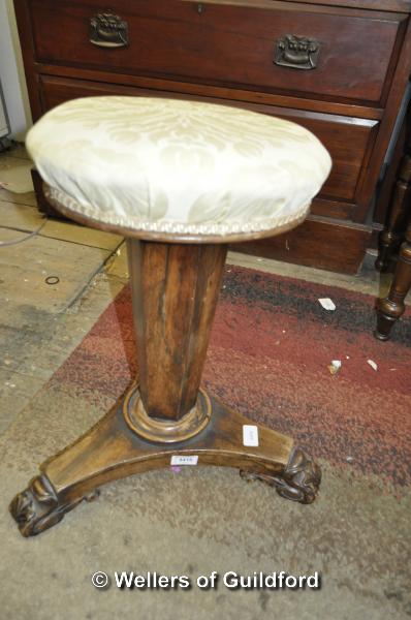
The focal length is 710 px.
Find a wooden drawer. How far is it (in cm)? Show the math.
Position in the image: (322, 125)
Edges: (40, 79), (366, 153)
Size in the image = sqrt((366 - 40)^2 + (153 - 79)^2) = 334 px
Actual size ≈ 75.3 cm
Distance from the camera = focal length * actual size / size in the image = 710 * 75.3 / 334 = 160.1 cm
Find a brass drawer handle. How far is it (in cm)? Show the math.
Position in the image: (296, 52)
Edges: (276, 51), (318, 54)
Size in the image = sqrt((318 - 276)^2 + (54 - 51)^2) = 42 px
Actual size ≈ 9.0 cm
Distance from the camera = focal length * actual size / size in the image = 710 * 9.0 / 42 = 152.1 cm
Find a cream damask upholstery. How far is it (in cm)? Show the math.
Position in the image: (178, 166)
Edges: (29, 152), (322, 181)
Size in the image = sqrt((322 - 29)^2 + (181 - 152)^2) = 294 px
Actual size ≈ 36.2 cm
Distance from the camera = focal length * actual size / size in the image = 710 * 36.2 / 294 = 87.4 cm
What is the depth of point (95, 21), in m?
1.592
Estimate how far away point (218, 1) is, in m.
1.493
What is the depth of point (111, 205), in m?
0.866
